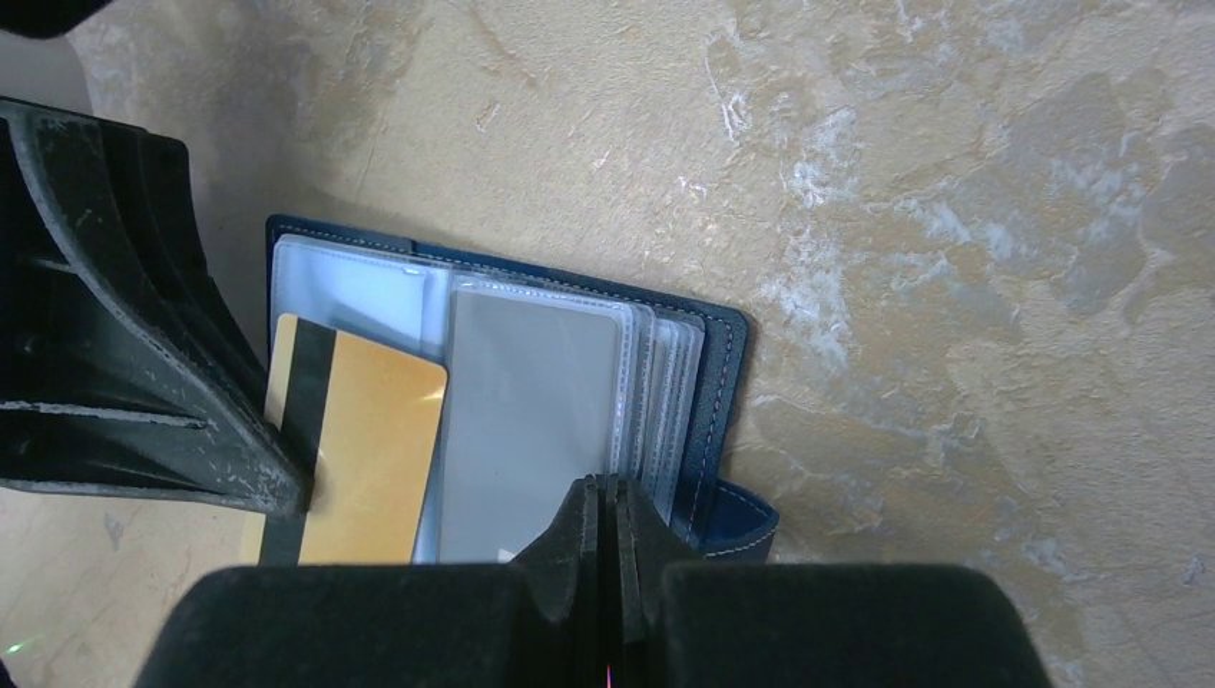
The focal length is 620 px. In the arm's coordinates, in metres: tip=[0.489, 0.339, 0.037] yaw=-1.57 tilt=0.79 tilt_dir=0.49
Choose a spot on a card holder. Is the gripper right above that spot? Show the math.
Card holder: at (722, 519)
Where the gripper would land: (619, 457)
Gap right in the picture ≈ 0.023 m
Gap up in the picture ≈ -0.016 m
Picture right, in the arm's axes = (cos(yaw), sin(yaw)) = (cos(-1.57), sin(-1.57)) = (0.001, -1.000)
Picture up, in the arm's axes = (-sin(yaw), cos(yaw)) = (1.000, 0.001)
Move = gap right * picture right + gap up * picture up = 0.023 * (0.001, -1.000) + (-0.016) * (1.000, 0.001) = (-0.016, -0.023) m
New position = tip + move = (0.489, 0.339) + (-0.016, -0.023) = (0.473, 0.316) m
Distance to move = sqrt((-0.016)^2 + (-0.023)^2) = 0.028 m
Lined up (within 0.02 m)? 0.028 >= 0.02, so no
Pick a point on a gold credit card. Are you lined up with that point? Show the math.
Gold credit card: at (356, 393)
Where the gripper would land: (619, 457)
Gap right in the picture ≈ -0.083 m
Gap up in the picture ≈ 0.010 m
Picture right, in the arm's axes = (cos(yaw), sin(yaw)) = (cos(-1.57), sin(-1.57)) = (0.001, -1.000)
Picture up, in the arm's axes = (-sin(yaw), cos(yaw)) = (1.000, 0.001)
Move = gap right * picture right + gap up * picture up = -0.083 * (0.001, -1.000) + 0.010 * (1.000, 0.001) = (0.010, 0.083) m
New position = tip + move = (0.489, 0.339) + (0.010, 0.083) = (0.499, 0.422) m
Distance to move = sqrt(0.010^2 + 0.083^2) = 0.084 m
Lined up (within 0.02 m)? 0.084 >= 0.02, so no
